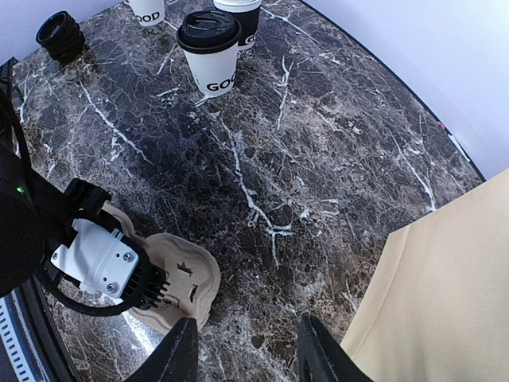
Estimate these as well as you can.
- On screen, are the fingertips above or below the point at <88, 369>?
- above
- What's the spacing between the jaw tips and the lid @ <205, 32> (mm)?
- about 338 millimeters
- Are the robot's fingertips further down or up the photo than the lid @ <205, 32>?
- down
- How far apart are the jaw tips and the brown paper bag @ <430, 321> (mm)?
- about 155 millimeters
